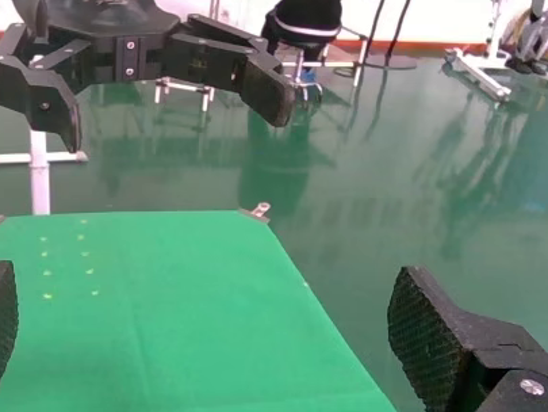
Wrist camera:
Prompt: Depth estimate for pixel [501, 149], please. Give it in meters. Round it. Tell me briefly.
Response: The distance between the lens and pixel [501, 149] is 3.7 m.

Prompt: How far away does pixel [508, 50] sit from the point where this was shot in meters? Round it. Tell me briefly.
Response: From the viewpoint of this photo, pixel [508, 50] is 5.1 m away.

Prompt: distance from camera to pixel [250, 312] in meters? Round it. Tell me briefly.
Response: Pixel [250, 312] lies at roughly 1.0 m from the camera.

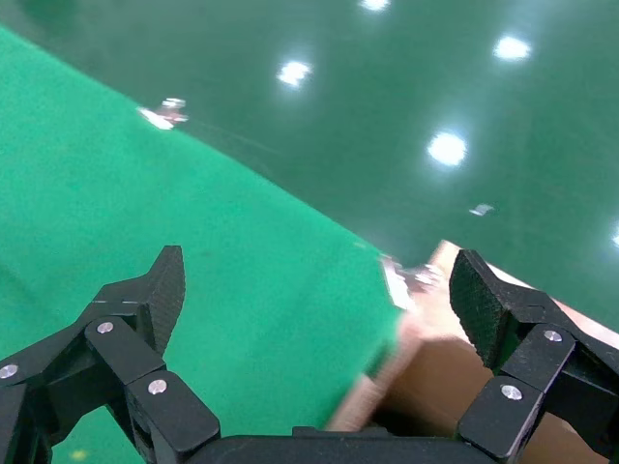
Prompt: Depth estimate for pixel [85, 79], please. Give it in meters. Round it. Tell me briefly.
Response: The distance between the lens and pixel [85, 79] is 0.8 m.

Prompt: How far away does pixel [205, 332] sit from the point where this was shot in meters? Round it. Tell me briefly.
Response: From the viewpoint of this photo, pixel [205, 332] is 0.5 m away.

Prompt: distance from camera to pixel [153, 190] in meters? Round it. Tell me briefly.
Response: Pixel [153, 190] lies at roughly 0.6 m from the camera.

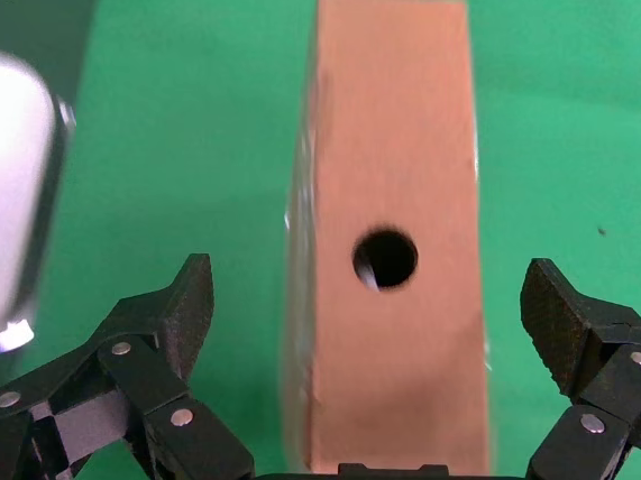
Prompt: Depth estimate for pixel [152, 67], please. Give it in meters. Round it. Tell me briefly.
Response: The distance between the lens and pixel [152, 67] is 0.4 m.

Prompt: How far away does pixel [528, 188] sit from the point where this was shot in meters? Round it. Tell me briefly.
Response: From the viewpoint of this photo, pixel [528, 188] is 0.4 m away.

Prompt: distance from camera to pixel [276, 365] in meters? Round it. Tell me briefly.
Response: Pixel [276, 365] lies at roughly 0.4 m from the camera.

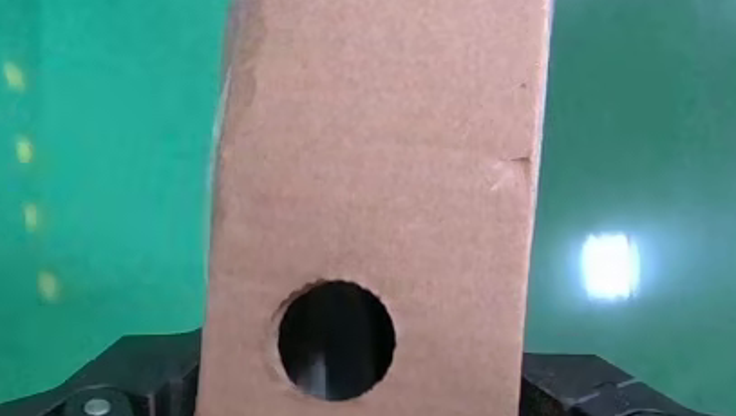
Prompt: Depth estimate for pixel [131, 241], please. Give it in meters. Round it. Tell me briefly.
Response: The distance between the lens and pixel [131, 241] is 0.6 m.

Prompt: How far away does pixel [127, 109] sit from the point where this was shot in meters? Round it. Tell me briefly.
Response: From the viewpoint of this photo, pixel [127, 109] is 0.6 m away.

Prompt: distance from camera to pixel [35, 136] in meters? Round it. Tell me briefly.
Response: Pixel [35, 136] lies at roughly 0.5 m from the camera.

